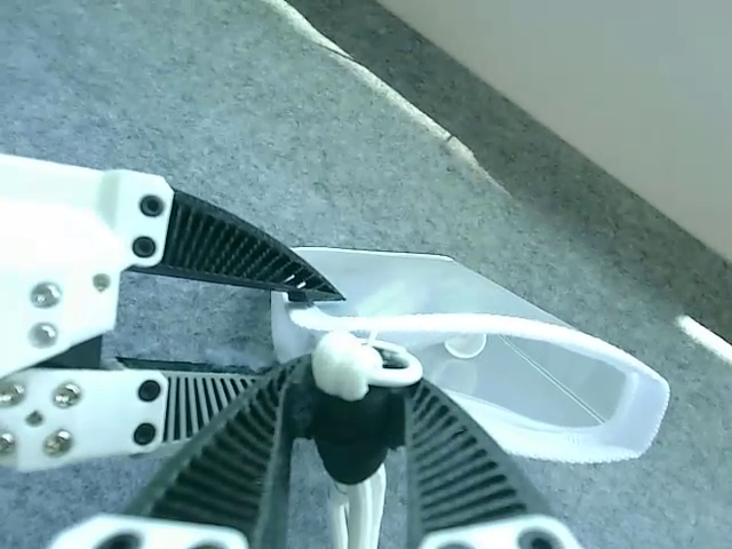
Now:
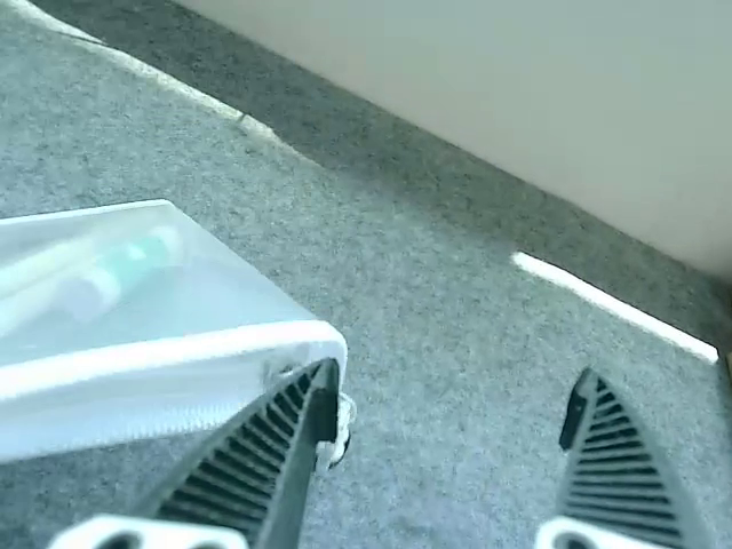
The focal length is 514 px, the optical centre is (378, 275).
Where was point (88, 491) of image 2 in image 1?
hidden
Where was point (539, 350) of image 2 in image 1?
[686, 415]
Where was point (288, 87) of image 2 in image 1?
[493, 117]
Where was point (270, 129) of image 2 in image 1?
[471, 153]
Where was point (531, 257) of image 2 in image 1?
[697, 324]
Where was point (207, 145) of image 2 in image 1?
[417, 158]
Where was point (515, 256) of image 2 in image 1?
[680, 318]
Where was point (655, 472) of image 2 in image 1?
on the gripper
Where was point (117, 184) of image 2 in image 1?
[344, 179]
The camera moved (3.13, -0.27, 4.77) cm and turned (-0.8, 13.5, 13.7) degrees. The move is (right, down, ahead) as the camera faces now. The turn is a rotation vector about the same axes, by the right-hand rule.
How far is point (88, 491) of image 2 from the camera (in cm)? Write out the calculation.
Match in image 1: hidden, so can't triangulate
Estimated depth ≈ 22.8 cm
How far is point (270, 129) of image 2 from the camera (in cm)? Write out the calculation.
Match in image 1: (471, 153)
Lens distortion: small
With the camera's turn undone = (471, 153) rotated by (0.8, -13.5, -13.7) degrees = (318, 142)
Disparity in x = 318 − 270 = 48 px
Pixels from centre = 318 − 378 = -60 px
Depth = (focal length × move right − pixels from centre × move ahead) ÷ disparity = (514 × 3.13 − (-60) × 4.77) ÷ 48 = (1608.82 − (-286.2)) ÷ 48 = 1895.02 ÷ 48 = 39.5 cm
